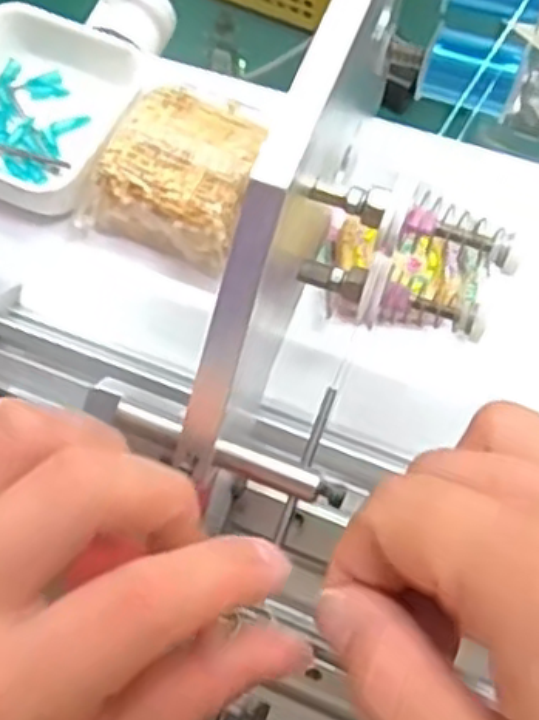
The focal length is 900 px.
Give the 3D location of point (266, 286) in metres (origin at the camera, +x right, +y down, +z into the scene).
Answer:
(-0.002, -0.025, 0.306)

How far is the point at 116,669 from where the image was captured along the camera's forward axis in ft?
0.641

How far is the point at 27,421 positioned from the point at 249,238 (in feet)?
0.229

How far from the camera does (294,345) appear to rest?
1.107ft

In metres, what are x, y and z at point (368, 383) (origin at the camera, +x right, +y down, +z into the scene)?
(0.035, 0.008, 0.337)

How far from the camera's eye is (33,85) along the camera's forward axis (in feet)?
1.203

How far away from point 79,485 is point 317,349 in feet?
0.501

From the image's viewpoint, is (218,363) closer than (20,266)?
Yes

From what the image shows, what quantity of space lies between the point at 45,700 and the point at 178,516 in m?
0.053

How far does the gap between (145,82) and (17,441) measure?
0.191 metres

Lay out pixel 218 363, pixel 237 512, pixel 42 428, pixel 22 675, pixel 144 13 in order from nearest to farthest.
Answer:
pixel 22 675, pixel 42 428, pixel 218 363, pixel 237 512, pixel 144 13

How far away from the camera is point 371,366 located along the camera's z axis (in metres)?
0.339

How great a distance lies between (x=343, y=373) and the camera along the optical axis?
338mm

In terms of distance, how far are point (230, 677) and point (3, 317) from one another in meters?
0.179

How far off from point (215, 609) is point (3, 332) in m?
0.178

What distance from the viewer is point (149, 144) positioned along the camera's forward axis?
325 millimetres

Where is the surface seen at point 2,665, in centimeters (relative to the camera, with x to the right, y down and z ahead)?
(-5.7, 6.5, 18.9)

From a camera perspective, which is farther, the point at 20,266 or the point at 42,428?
the point at 20,266

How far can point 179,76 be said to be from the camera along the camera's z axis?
352mm

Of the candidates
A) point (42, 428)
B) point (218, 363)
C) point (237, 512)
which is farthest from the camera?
point (237, 512)

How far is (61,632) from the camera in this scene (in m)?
0.194

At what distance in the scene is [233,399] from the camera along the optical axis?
1.022 feet

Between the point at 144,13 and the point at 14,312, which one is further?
the point at 144,13
